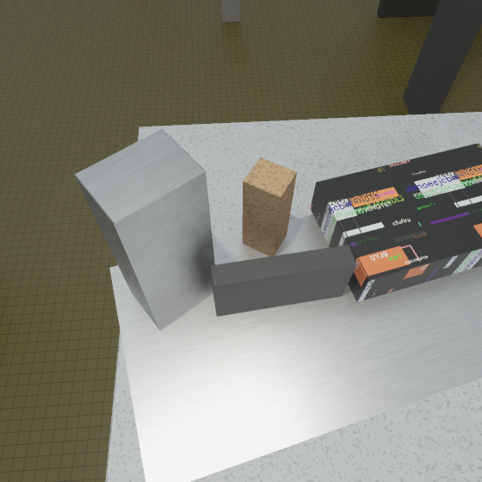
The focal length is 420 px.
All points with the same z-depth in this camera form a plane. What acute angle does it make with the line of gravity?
57°
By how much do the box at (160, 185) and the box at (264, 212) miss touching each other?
2.5 inches
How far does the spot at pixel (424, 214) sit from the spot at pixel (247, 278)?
9.0 inches
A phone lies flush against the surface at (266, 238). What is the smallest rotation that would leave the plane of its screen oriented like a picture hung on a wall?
0°
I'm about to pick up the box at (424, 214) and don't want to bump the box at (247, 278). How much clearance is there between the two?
0.4 inches
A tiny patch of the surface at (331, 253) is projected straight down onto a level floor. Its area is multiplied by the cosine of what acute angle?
0°
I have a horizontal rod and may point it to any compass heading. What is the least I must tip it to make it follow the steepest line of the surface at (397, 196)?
0°
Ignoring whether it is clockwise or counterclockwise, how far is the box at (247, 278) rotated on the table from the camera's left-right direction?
10°
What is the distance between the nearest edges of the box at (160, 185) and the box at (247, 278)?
0.2 inches
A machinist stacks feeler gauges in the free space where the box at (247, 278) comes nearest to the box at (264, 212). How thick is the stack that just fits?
1.6 inches
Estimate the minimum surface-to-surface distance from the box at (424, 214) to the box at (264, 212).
1.8 inches
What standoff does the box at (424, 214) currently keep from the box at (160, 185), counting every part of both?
5.9 inches
